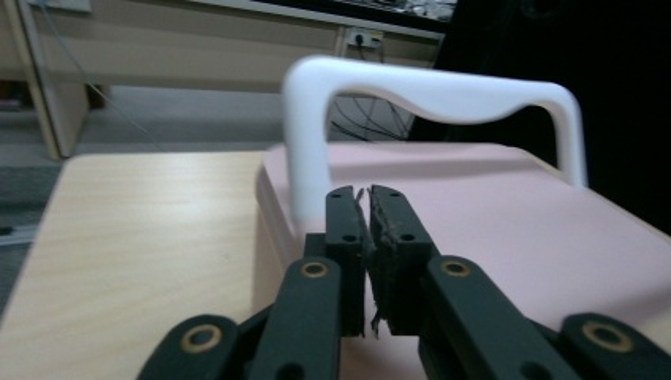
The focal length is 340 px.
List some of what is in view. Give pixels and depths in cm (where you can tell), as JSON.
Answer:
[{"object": "box", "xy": [507, 214]}, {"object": "handle", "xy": [309, 151], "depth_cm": 15.5}]

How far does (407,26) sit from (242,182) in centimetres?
99.3

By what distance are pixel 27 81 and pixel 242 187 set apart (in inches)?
53.56

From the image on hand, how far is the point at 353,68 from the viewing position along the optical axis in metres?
0.17

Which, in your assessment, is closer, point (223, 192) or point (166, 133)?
point (223, 192)

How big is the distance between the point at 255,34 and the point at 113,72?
22.77 inches

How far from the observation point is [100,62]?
130.3 cm

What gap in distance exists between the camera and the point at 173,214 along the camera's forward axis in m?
0.36

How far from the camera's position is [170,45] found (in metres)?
1.35

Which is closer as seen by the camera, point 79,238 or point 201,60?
point 79,238

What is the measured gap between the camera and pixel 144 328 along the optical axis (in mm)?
252

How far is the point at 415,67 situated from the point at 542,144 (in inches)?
31.59

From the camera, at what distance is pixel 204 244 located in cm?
33.3

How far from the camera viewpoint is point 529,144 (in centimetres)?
126.9

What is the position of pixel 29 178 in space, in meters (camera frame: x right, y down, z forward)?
(-1.169, -0.047, 1.302)

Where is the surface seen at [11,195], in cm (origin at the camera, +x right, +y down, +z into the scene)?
(-114.5, 1.8, 120.8)

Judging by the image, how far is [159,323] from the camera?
0.845 ft

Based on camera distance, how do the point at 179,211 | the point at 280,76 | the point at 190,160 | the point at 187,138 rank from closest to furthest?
the point at 179,211 < the point at 190,160 < the point at 280,76 < the point at 187,138
